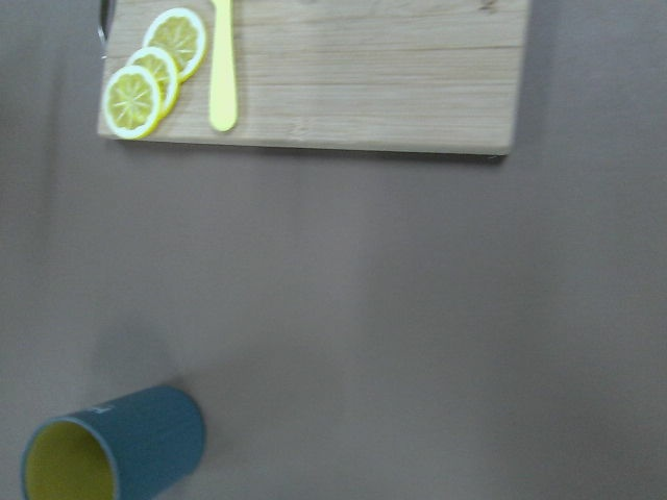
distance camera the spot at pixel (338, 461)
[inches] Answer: 13.7 inches
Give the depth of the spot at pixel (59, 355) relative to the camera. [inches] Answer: 17.2 inches
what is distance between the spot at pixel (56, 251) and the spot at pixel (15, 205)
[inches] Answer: 2.7 inches
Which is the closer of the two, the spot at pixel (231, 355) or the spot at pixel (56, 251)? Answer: the spot at pixel (231, 355)
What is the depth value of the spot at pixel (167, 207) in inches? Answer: 15.8 inches
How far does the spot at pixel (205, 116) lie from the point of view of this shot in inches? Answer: 14.6 inches
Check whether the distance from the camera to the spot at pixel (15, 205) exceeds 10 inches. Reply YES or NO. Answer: YES
